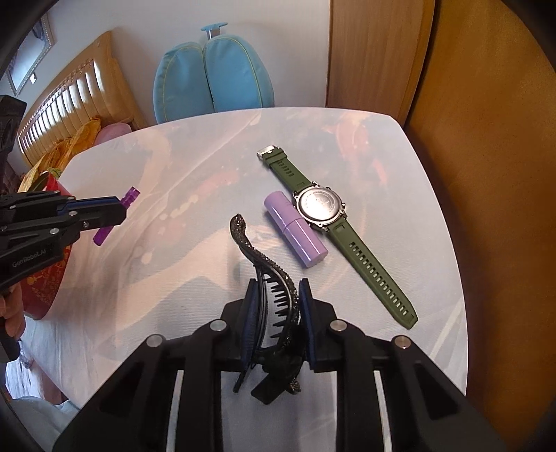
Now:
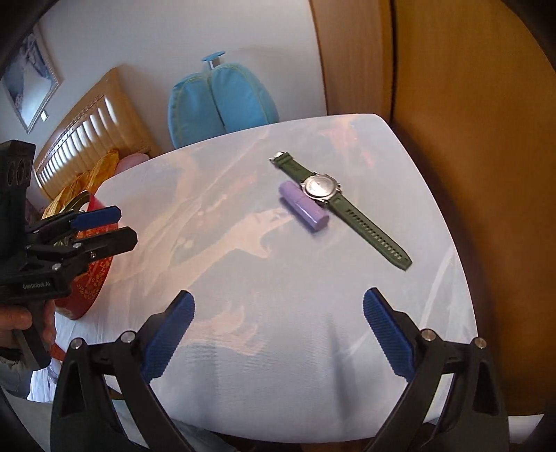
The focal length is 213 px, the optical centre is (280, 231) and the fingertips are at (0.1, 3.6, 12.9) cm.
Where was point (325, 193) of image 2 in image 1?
[325, 215]
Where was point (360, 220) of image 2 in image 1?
[365, 258]
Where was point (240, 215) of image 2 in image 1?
[210, 228]
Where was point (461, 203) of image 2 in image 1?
[478, 247]
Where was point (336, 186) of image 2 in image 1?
[341, 206]
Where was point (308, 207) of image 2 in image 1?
[300, 235]
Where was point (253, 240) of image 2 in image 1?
[224, 268]
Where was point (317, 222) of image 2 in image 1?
[311, 259]
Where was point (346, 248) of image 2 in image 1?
[343, 294]
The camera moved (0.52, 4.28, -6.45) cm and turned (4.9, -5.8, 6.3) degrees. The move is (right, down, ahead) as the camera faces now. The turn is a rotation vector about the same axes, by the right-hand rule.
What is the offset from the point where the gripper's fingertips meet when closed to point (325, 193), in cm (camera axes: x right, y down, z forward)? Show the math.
Same point in image 1: (325, 215)
Lens distortion: small
Corrected for the turn = (325, 215) rotated by (-4.9, 5.8, -6.3) degrees = (347, 227)
Disparity in y = 227 - 193 = 34 px
Pixels from centre = 227 - 231 = -4 px
Depth = (focal length · move down - pixels from centre · move ahead) / disparity = (213 · 4.28 - (-4) · (-6.45)) / 34 = (911.64 - 25.8) / 34 = 885.84 / 34 = 26.1 cm
Right of the camera ≈ 5.7 cm
Down from the camera ≈ -4.8 cm
From the fingertips = (right, down, depth) - fingertips = (5.7, -4.8, 26.1) - (0.1, 3.6, 12.9) = (5.6, -8.4, 13.2) cm
Between the fingers? no
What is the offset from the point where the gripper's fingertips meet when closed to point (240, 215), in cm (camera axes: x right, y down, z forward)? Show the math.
Same point in image 1: (210, 228)
Lens distortion: small
Corrected for the turn = (210, 228) rotated by (-4.9, 5.8, -6.3) degrees = (234, 252)
Disparity in y = 252 - 215 = 37 px
Pixels from centre = 252 - 231 = 21 px
Depth = (focal length · move down - pixels from centre · move ahead) / disparity = (213 · 4.28 - 21 · (-6.45)) / 37 = (911.64 - (-135.45)) / 37 = 1047.09 / 37 = 28.3 cm
Right of the camera = (x - centre x) · depth / focal length = (240 - 280) · 28.3 / 213 = -5.3 cm
Down from the camera = (y - centre y) · depth / focal length = (215 - 231) · 28.3 / 213 = -2.1 cm
From the fingertips = (right, down, depth) - fingertips = (-5.3, -2.1, 28.3) - (0.1, 3.6, 12.9) = (-5.4, -5.7, 15.4) cm
Between the fingers? no
